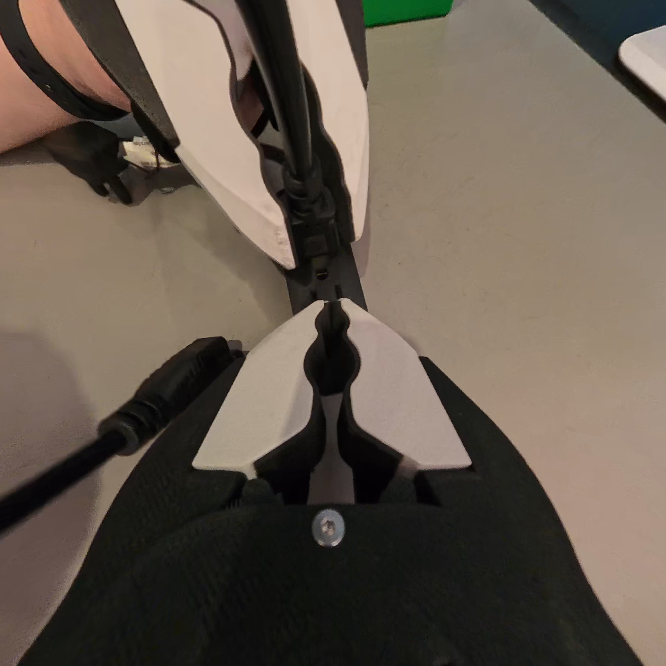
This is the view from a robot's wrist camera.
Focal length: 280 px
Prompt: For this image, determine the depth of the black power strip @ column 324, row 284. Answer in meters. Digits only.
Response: 0.138

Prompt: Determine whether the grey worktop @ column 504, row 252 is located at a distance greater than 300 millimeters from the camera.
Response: no

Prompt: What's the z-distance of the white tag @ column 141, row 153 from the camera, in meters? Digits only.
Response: 0.186

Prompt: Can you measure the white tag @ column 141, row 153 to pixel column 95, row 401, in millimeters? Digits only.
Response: 161

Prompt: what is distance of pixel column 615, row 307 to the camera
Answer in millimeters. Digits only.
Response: 164

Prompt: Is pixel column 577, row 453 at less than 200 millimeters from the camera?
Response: yes

